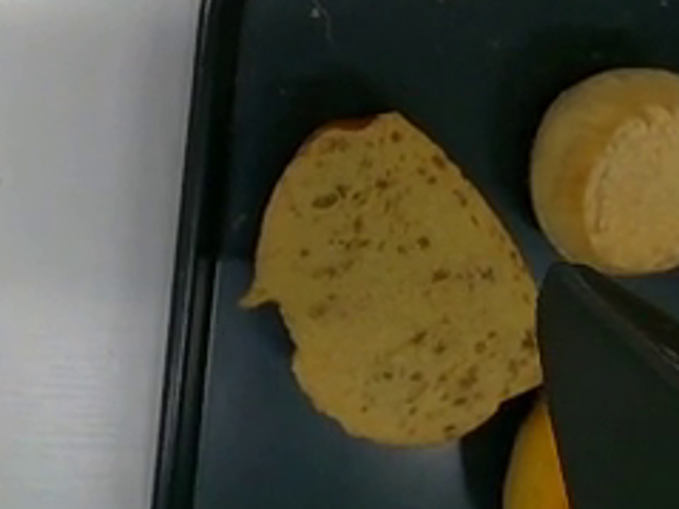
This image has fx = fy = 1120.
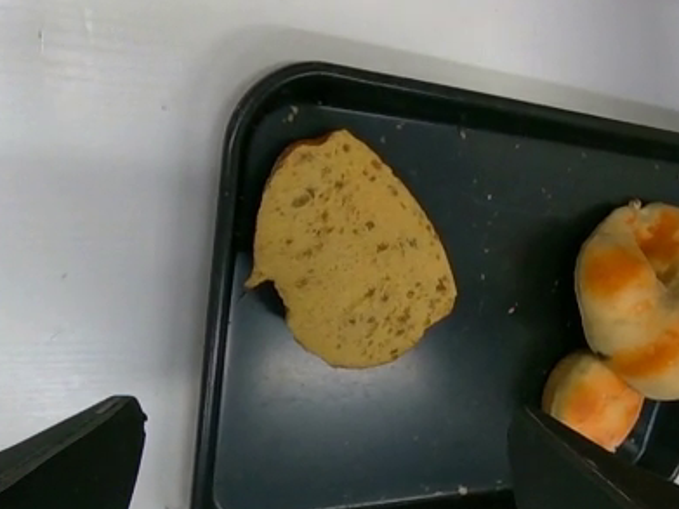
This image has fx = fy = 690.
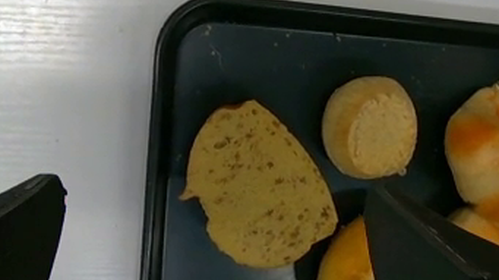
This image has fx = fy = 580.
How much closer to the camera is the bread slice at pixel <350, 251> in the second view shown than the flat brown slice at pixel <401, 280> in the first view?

2.0 inches

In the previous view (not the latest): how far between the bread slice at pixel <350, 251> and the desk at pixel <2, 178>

approx. 5.4 inches

